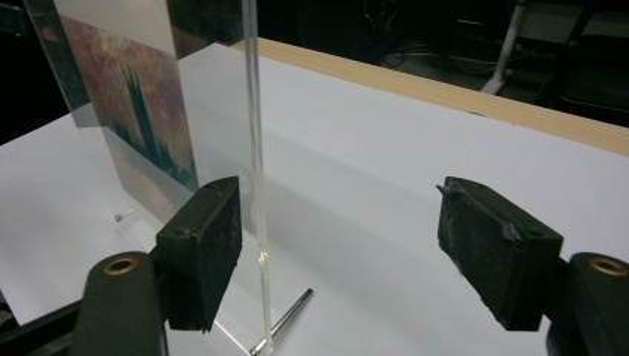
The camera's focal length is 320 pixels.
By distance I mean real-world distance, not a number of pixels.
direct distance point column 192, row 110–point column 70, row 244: 306 mm
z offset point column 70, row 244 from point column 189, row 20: 225 mm
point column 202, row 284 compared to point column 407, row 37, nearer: point column 202, row 284
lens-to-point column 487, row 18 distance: 1824 mm
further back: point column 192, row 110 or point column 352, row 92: point column 352, row 92
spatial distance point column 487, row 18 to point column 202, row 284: 2228 mm
